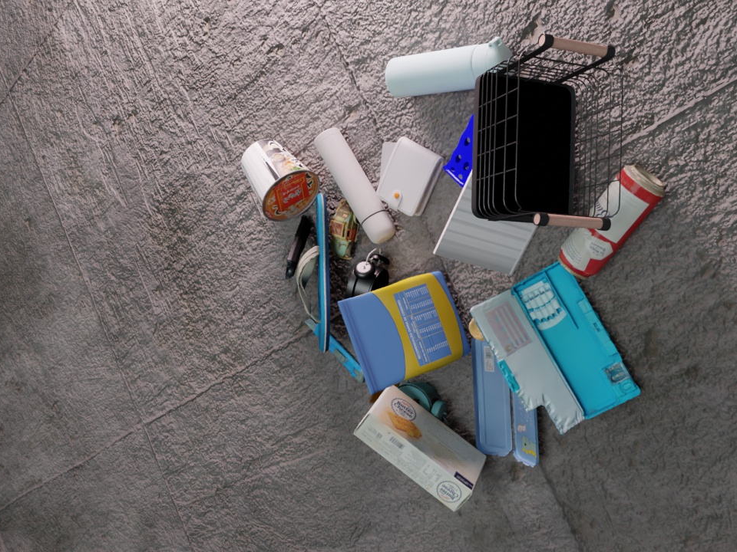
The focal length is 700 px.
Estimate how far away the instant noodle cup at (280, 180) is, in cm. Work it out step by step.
Edges: (265, 139), (298, 215)
Physical size ≈ 15.8 cm
Apparent size = √((298 − 265)² + (215 − 139)²) = 83 px
Depth = focal length × physical size ÷ apparent size = 700 × 15.8 ÷ 83 = 133.3 cm
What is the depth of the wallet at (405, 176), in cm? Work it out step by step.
Edges: (418, 143), (389, 208)
Physical size ≈ 12.1 cm
Apparent size = √((418 − 389)² + (208 − 143)²) = 71 px
Depth = focal length × physical size ÷ apparent size = 700 × 12.1 ÷ 71 = 119.3 cm
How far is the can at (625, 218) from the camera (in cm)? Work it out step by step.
Edges: (650, 173), (571, 273)
Physical size ≈ 18.1 cm
Apparent size = √((650 − 571)² + (273 − 173)²) = 127 px
Depth = focal length × physical size ÷ apparent size = 700 × 18.1 ÷ 127 = 99.8 cm
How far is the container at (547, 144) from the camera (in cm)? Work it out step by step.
Edges: (547, 33), (547, 225)
Physical size ≈ 25.9 cm
Apparent size = 225 − 33 = 192 px
Depth = focal length × physical size ÷ apparent size = 700 × 25.9 ÷ 192 = 94.4 cm
